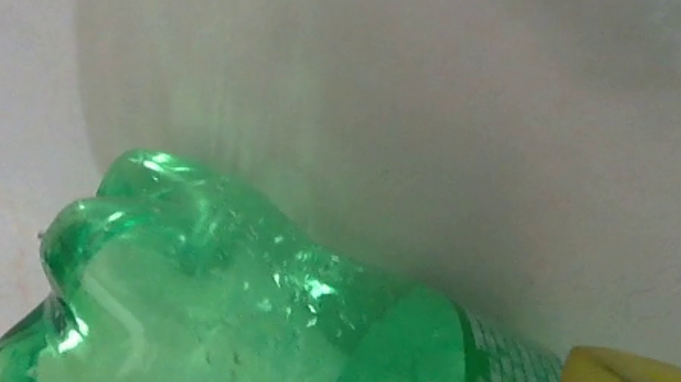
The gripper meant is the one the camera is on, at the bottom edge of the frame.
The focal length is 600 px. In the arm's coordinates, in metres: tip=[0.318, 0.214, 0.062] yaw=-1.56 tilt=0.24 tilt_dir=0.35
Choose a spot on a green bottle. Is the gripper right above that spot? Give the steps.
Green bottle: pixel (214, 372)
Going straight down, the gripper lands at: (261, 376)
Error right in the picture ≈ -0.007 m
Error up in the picture ≈ 0.003 m
Picture right, in the arm's axes = (cos(yaw), sin(yaw)) = (cos(-1.56), sin(-1.56)) = (0.011, -1.000)
Picture up, in the arm's axes = (-sin(yaw), cos(yaw)) = (1.000, 0.011)
Move = error right · picture right + error up · picture up = -0.007 · (0.011, -1.000) + 0.003 · (1.000, 0.011) = (0.003, 0.007) m
Goal = tip + move = (0.318, 0.214) + (0.003, 0.007) = (0.321, 0.221) m
Length of the move = √(0.003² + 0.007²) = 0.008 m
Lined up (within 0.02 m)? 0.008 < 0.02, so yes
